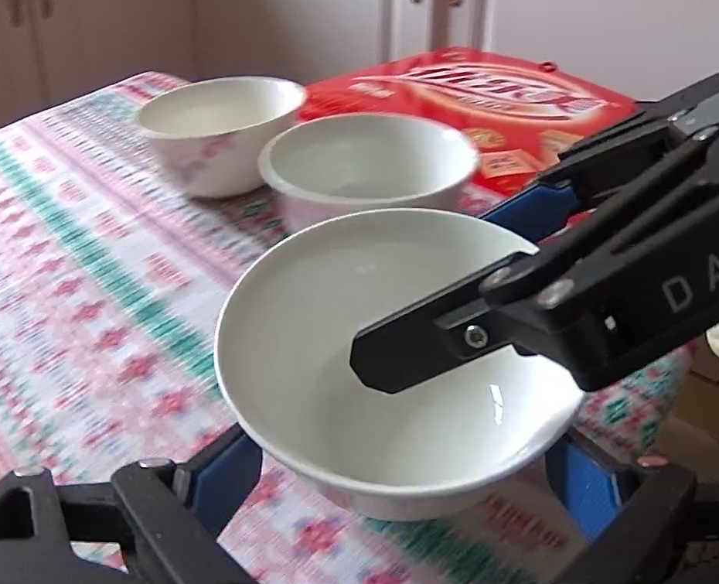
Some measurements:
**Tell which is farther away: the plain white bowl @ x=335, y=332 or the spot at pixel x=332, y=483.**
plain white bowl @ x=335, y=332

**Is the distance from the camera to the spot at pixel x=448, y=172 greater than the distance to the spot at pixel x=648, y=331?**
yes

**between the spot at pixel x=134, y=391 and the spot at pixel x=596, y=22 which is further from camera**
spot at pixel x=596, y=22

**how far the plain white bowl @ x=335, y=332 from the spot at pixel x=108, y=319
Use centimetres.**
14.5

